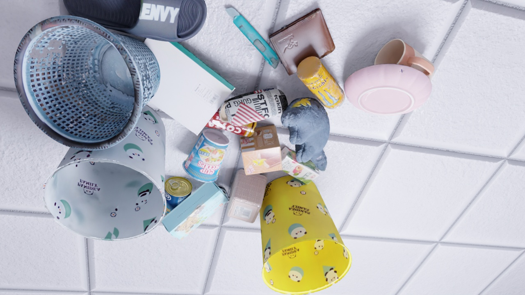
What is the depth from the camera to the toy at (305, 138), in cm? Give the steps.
Edge pixels: (295, 98), (324, 170)
Real size across the line of sight ≈ 18.5 cm
Apparent size = √((324 − 295)² + (170 − 98)²) = 78 px
Focal length ≈ 380 px
Distance from the camera = focal length × real size / apparent size = 380 × 18.5 / 78 = 90.1 cm
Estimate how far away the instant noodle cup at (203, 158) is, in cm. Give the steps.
Edge pixels: (214, 128), (197, 180)
Real size across the line of sight ≈ 13.7 cm
Apparent size = √((214 − 197)² + (180 − 128)²) = 55 px
Distance from the camera = focal length × real size / apparent size = 380 × 13.7 / 55 = 94.7 cm
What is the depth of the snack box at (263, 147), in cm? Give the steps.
Edge pixels: (258, 127), (265, 172)
Real size across the line of sight ≈ 11.8 cm
Apparent size = √((265 − 258)² + (172 − 127)²) = 46 px
Distance from the camera = focal length × real size / apparent size = 380 × 11.8 / 46 = 97.5 cm
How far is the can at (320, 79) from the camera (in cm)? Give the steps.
Edge pixels: (302, 60), (338, 106)
Real size across the line of sight ≈ 13.2 cm
Apparent size = √((338 − 302)² + (106 − 60)²) = 58 px
Distance from the camera = focal length × real size / apparent size = 380 × 13.2 / 58 = 86.5 cm
